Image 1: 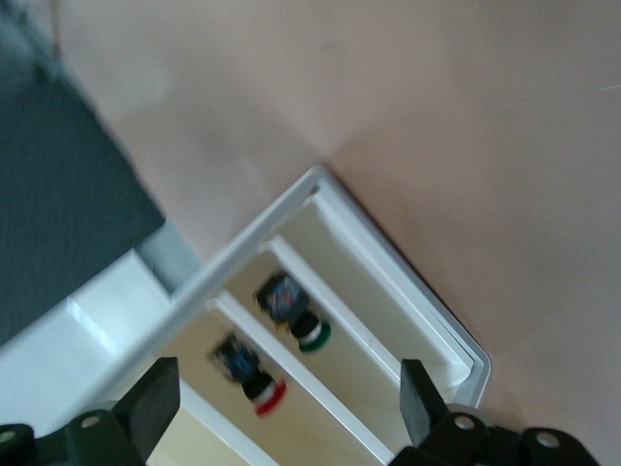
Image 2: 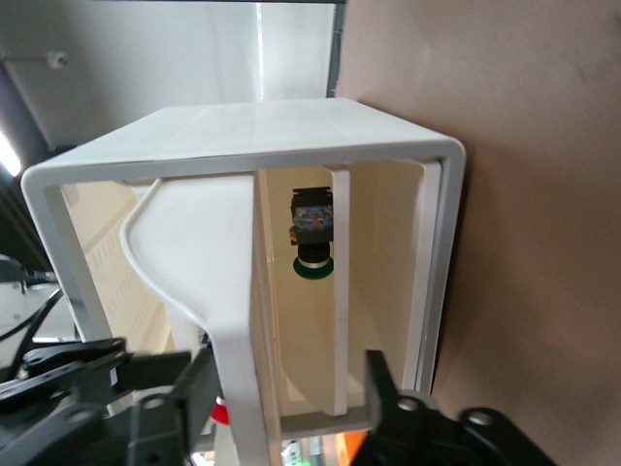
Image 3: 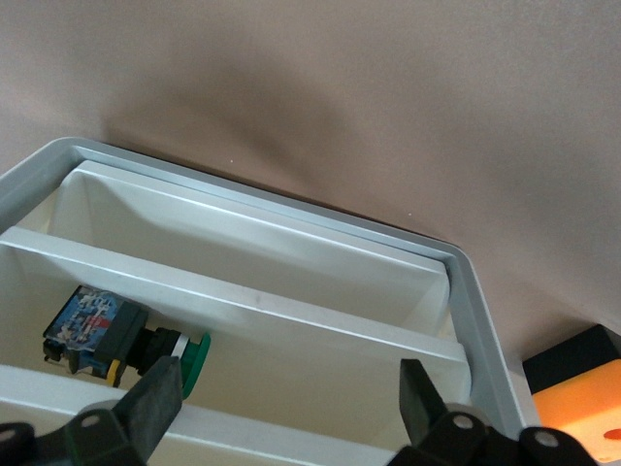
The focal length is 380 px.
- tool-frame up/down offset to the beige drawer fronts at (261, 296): up: 1.1 inches
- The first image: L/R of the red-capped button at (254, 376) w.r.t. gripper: left
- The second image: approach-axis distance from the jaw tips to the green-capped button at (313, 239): 6.2 inches
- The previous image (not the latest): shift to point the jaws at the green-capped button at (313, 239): right: 0.4 inches, up: 1.8 inches
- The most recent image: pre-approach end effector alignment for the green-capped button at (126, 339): left: 3.4 inches, up: 0.3 inches
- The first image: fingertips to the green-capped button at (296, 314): 7.3 inches
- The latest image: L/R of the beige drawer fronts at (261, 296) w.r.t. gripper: left
